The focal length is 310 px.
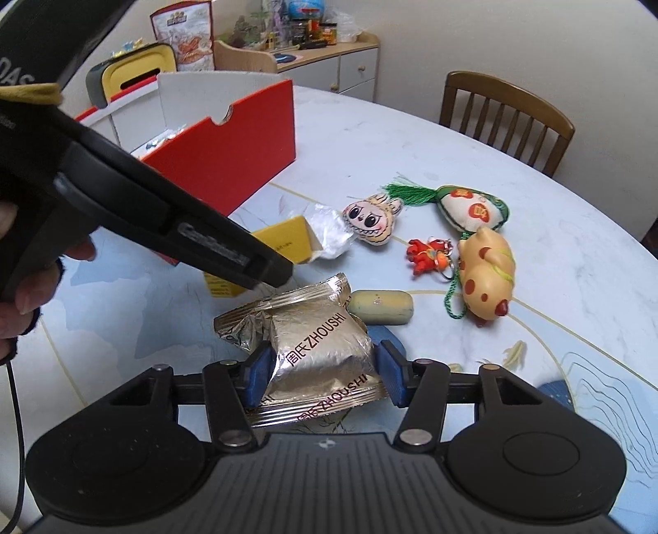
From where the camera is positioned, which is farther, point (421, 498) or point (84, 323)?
point (84, 323)

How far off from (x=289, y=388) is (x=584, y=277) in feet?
1.136

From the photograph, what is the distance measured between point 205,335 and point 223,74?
1.057 feet

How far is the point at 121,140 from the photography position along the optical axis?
368 mm

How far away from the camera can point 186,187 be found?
0.761 ft

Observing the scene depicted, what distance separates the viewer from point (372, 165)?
14.27 inches

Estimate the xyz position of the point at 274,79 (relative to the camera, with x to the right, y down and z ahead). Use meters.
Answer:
(-0.058, -0.219, 0.293)

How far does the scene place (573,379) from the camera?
19.1cm

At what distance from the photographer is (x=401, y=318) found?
0.220 metres

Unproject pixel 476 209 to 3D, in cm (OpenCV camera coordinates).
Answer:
(14.1, -6.1, 26.1)

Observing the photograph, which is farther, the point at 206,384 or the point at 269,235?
the point at 269,235

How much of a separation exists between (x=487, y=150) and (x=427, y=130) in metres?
0.103

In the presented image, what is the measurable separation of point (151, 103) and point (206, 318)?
15.66 inches

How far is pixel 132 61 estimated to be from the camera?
0.416 meters

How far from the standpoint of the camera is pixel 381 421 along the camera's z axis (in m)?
0.182

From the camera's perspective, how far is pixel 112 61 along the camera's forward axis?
1.236 ft

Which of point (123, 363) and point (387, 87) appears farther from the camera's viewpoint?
point (387, 87)

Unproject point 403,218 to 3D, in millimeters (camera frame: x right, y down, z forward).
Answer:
(78, -57, 303)

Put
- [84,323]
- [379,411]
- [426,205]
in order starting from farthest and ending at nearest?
[426,205]
[84,323]
[379,411]

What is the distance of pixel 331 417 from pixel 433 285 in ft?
0.457

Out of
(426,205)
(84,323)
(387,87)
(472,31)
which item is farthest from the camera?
(387,87)

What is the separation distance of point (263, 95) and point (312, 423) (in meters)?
0.284

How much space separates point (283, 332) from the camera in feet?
0.449
